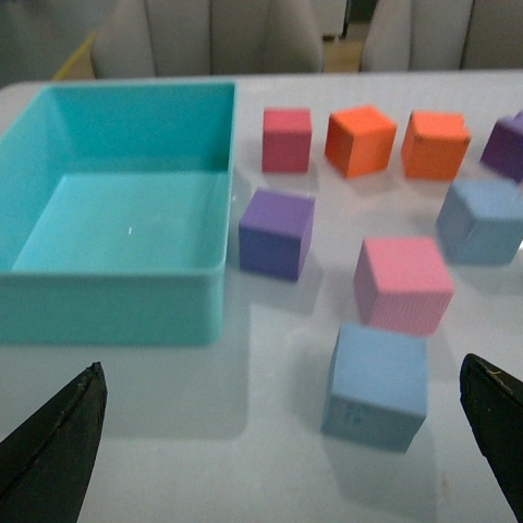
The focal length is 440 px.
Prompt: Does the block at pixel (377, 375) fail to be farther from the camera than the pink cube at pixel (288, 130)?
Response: yes

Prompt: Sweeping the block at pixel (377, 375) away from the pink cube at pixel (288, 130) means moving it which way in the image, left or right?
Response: right

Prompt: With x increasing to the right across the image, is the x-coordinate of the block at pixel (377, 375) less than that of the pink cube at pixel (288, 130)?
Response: no

